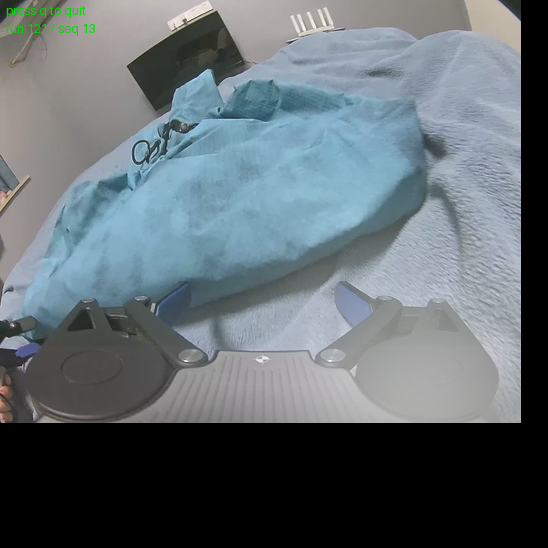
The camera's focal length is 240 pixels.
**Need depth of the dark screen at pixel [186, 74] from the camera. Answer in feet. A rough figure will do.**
5 ft.

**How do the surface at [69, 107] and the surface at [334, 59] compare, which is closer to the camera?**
The surface at [334, 59].

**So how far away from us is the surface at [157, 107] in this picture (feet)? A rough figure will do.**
5 ft.

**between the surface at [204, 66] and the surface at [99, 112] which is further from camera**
The surface at [99, 112].

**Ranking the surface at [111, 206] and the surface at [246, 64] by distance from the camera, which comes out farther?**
The surface at [246, 64].

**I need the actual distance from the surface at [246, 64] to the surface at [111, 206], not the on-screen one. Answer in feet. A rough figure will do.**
5 ft.

